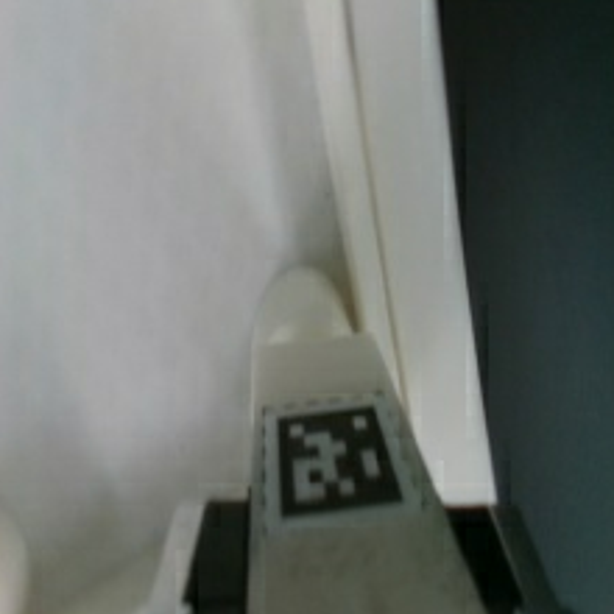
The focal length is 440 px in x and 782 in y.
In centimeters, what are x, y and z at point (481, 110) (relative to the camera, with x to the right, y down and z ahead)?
(5.7, -3.6, 14.3)

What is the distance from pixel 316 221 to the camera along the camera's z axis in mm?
141

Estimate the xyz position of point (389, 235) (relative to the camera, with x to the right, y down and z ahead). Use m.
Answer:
(0.022, -0.011, 0.118)

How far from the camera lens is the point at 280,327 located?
12.8 cm

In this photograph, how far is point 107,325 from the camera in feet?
0.458

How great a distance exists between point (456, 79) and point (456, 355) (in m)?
0.051

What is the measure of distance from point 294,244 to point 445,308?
0.048 metres

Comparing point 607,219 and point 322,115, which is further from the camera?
point 607,219

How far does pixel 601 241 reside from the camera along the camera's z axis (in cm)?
15.8

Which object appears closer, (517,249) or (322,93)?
(322,93)

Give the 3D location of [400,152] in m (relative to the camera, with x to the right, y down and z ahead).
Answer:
(0.024, -0.023, 0.115)

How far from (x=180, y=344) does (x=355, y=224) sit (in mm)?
64

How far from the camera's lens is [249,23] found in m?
0.128

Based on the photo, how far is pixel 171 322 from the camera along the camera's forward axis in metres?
0.142

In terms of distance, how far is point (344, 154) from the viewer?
4.44 inches

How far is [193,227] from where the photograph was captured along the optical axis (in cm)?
13.7

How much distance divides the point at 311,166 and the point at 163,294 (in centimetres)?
5.2

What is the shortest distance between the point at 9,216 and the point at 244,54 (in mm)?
74

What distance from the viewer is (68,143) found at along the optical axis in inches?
5.06

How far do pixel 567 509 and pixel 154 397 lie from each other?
0.162 m
